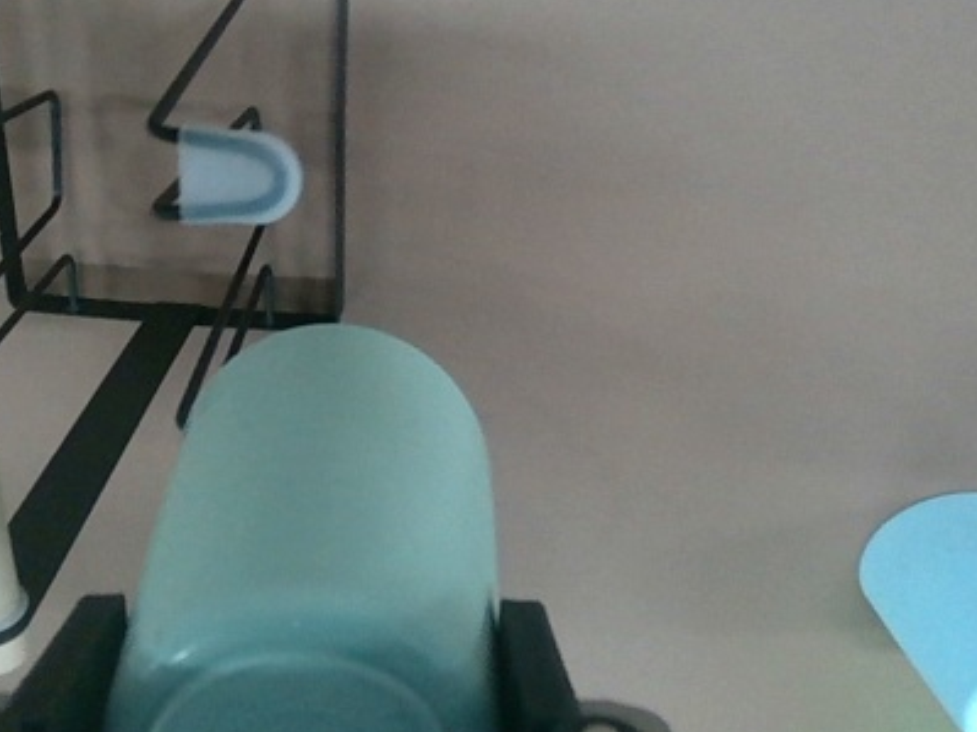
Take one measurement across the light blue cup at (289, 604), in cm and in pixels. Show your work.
Real span ≈ 5.4 cm
Edges: (135, 604), (493, 604)
Apparent span = 493 − 135 = 358 px
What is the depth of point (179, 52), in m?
0.334
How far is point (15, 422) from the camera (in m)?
0.412
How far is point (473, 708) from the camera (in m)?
0.126
